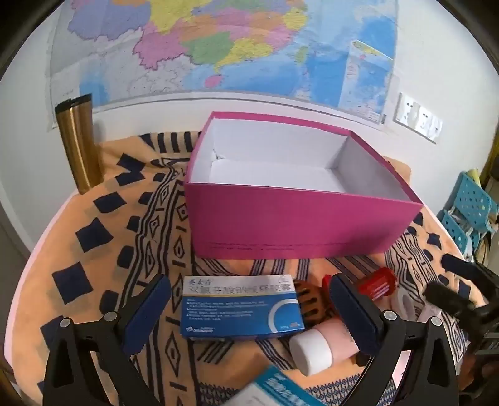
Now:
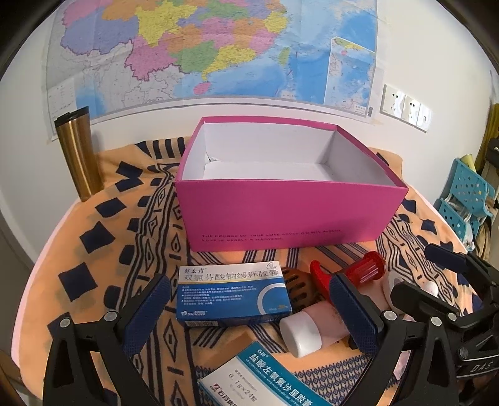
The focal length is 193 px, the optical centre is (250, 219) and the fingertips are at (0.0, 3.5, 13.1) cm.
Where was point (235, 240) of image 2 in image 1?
[244, 249]
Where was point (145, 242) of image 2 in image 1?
[146, 244]
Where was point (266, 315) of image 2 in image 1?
[278, 333]
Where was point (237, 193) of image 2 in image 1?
[249, 200]
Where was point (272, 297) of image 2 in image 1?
[284, 314]
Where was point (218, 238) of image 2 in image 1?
[226, 245]
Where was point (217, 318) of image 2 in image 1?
[225, 335]
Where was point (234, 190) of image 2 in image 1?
[246, 197]
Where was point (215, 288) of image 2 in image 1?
[224, 302]
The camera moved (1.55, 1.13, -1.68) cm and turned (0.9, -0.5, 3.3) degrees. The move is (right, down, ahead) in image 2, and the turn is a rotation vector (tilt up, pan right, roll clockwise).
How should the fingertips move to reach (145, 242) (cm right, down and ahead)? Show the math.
Match in image 1: (146, 244)
Lens distortion: too large to triangulate
Estimated depth ≈ 22.6 cm
Right of the camera ≈ -13.8 cm
Down from the camera ≈ 3.0 cm
From the fingertips = (right, down, depth) − fingertips = (-13.8, 3.0, 22.6) − (0.0, 3.5, 13.1) = (-13.8, -0.5, 9.5) cm
If I closed now, would that point be between the fingertips? no
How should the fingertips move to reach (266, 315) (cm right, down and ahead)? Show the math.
Match in image 1: (278, 333)
Lens distortion: too large to triangulate
Estimated depth ≈ 15.9 cm
Right of the camera ≈ 1.5 cm
Down from the camera ≈ 8.7 cm
From the fingertips = (right, down, depth) − fingertips = (1.5, 8.7, 15.9) − (0.0, 3.5, 13.1) = (1.5, 5.2, 2.8) cm
If I closed now, would that point be between the fingertips? no
